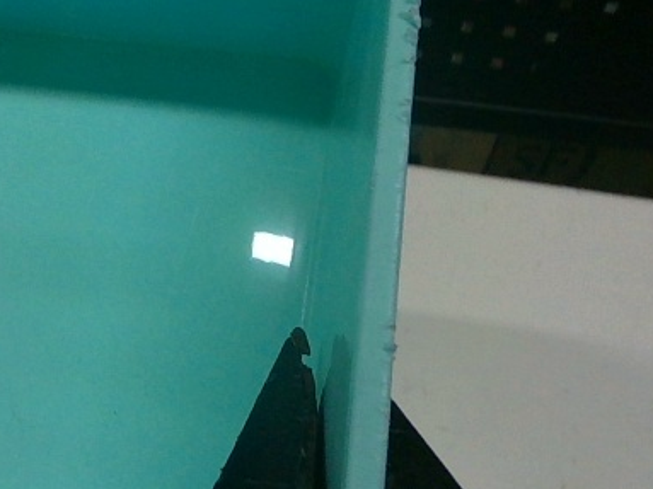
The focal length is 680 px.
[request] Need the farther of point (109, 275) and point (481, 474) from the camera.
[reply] For point (109, 275) versus point (481, 474), the deeper object is point (481, 474).
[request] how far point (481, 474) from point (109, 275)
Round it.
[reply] Measured in 3D, the distance from point (481, 474) to point (109, 275) is 17 centimetres.
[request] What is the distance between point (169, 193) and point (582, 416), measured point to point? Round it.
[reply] The distance of point (169, 193) from point (582, 416) is about 20 centimetres.
